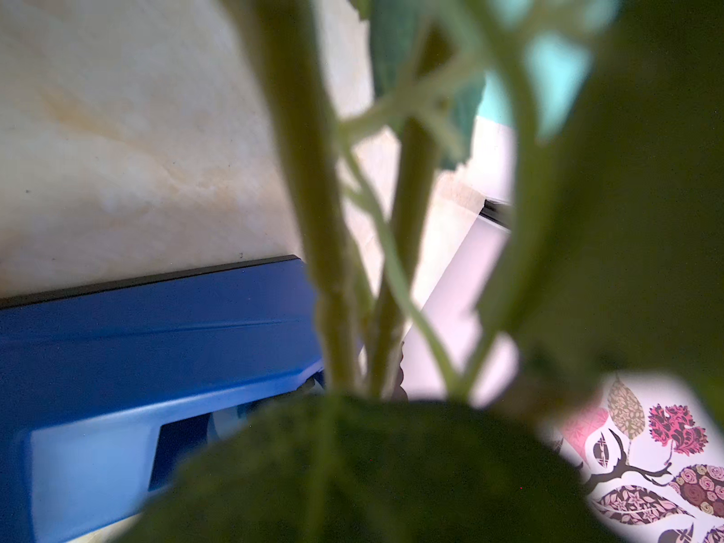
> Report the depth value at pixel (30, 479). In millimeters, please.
74 millimeters
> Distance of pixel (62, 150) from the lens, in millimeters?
81 millimeters
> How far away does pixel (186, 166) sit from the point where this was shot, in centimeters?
11.1 centimeters
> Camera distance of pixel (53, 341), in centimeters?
8.5 centimeters
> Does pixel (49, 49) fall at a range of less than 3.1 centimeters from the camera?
no
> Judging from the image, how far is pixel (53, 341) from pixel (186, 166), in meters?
0.065 meters
